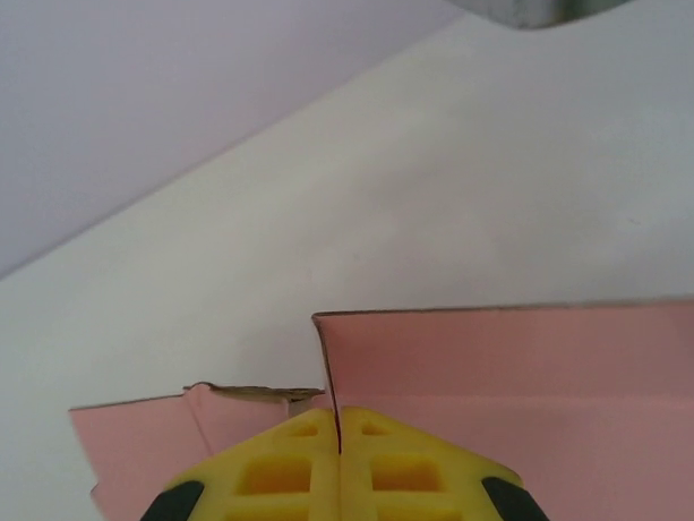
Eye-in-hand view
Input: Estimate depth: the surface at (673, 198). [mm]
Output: 319 mm
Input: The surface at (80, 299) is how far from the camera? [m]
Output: 0.420 m
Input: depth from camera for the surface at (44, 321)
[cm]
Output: 41.5 cm
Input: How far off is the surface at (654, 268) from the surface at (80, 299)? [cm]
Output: 47.6 cm
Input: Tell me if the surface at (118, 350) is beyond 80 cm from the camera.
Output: No
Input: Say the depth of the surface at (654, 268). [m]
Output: 0.290 m
